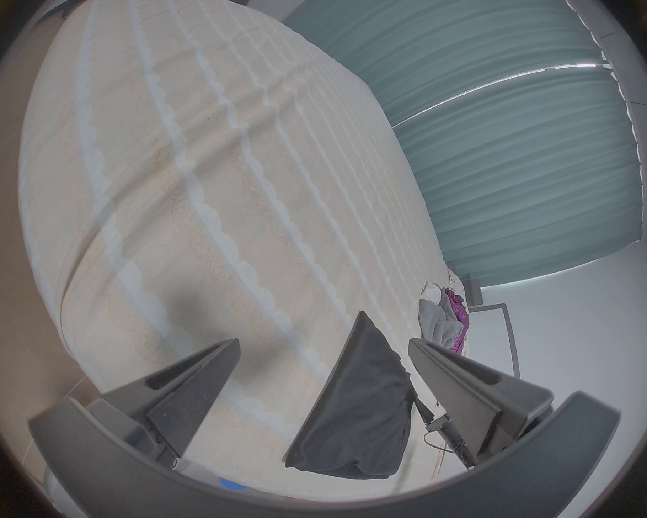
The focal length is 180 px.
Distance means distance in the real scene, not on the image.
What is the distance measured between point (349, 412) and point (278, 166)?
31.9 cm

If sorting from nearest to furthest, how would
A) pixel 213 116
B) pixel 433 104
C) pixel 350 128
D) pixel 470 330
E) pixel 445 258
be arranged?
pixel 213 116 < pixel 350 128 < pixel 433 104 < pixel 470 330 < pixel 445 258

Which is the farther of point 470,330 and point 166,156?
point 470,330

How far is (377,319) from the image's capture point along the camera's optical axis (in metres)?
0.31

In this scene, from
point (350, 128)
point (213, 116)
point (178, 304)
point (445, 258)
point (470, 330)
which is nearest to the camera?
point (178, 304)

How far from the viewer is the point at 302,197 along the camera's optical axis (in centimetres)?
23.1

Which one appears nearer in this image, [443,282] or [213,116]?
[213,116]

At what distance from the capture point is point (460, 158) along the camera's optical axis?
1083mm

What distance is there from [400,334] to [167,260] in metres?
0.42

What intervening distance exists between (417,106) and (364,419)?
1.73 m

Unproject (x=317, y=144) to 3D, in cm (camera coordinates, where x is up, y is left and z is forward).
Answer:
(19.4, 1.0, 28.3)

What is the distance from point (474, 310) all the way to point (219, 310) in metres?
1.89

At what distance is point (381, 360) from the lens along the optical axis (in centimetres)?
26.3

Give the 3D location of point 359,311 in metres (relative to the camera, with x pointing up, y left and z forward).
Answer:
(-0.079, -0.055, 0.273)

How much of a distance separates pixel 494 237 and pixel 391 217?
1.49 m

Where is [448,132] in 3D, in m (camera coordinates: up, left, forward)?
(0.934, -0.930, 1.033)

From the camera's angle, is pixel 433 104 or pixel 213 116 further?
pixel 433 104

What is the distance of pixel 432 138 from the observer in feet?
3.65

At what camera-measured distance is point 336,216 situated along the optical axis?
0.917ft

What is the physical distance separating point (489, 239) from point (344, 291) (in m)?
1.74

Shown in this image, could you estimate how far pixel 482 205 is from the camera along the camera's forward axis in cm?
115.9

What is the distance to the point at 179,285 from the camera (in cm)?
11.2

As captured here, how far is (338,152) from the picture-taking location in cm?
33.2
